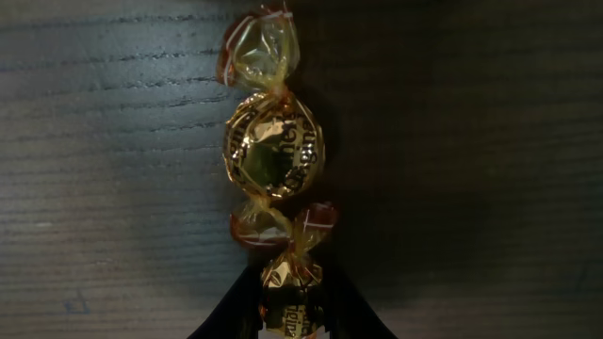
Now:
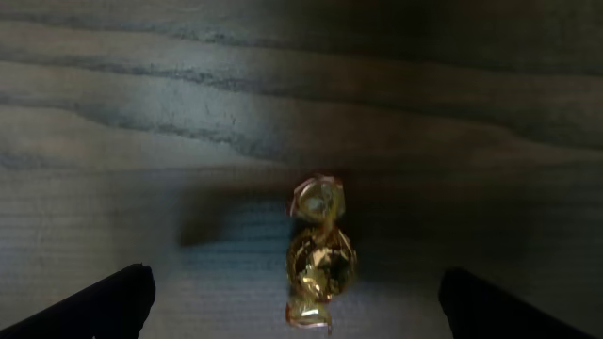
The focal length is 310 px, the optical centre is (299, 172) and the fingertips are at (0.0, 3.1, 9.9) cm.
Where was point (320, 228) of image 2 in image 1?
[267, 92]
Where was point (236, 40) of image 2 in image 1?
out of view
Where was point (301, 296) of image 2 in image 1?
[249, 200]
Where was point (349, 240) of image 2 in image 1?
[310, 112]
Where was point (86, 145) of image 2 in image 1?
out of view
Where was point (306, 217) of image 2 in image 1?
[247, 81]
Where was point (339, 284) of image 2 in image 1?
[300, 176]
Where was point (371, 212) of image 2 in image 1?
[343, 72]
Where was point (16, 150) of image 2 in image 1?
out of view
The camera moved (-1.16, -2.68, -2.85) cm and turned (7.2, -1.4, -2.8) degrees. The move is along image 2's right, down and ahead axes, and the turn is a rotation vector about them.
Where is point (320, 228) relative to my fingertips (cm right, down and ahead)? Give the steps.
In image 1: (267, 92)
Lens distortion: small
Without the rotation = (267, 92) rotated by (-7.2, 1.4, 2.8) degrees = (278, 131)
Disparity in y = 131 − 228 = -97 px
Pixels from centre = 131 − 172 = -41 px
Depth = (focal length × move down − pixels from centre × move ahead) ÷ disparity = (310 × (-2.68) − (-41) × (-2.85)) ÷ (-97) = (-830.8 − 116.85) ÷ (-97) = -947.65 ÷ (-97) = 9.8 cm
Right of the camera = (x − centre x) × depth ÷ focal length = (320 − 299) × 9.8 ÷ 310 = 0.7 cm
Down from the camera = (y − centre y) × depth ÷ focal length = (228 − 172) × 9.8 ÷ 310 = 1.8 cm
Offset = (right, down, depth) − fingertips = (0.7, 1.8, 9.8) − (0.0, 3.1, 9.9) = (0.7, -1.3, -0.1) cm
Between the fingers? maybe
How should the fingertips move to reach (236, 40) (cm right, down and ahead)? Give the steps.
In image 1: out of view, so can't triangulate
Depth by eye ≈ 8.8 cm
Right of the camera = (x − centre x) × depth ÷ focal length = (236 − 299) × 8.8 ÷ 310 = -1.8 cm
Down from the camera = (y − centre y) × depth ÷ focal length = (40 − 172) × 8.8 ÷ 310 = -3.7 cm
Offset = (right, down, depth) − fingertips = (-1.8, -3.7, 8.8) − (0.0, 3.1, 9.9) = (-1.8, -6.8, -1.1) cm
Between the fingers? no
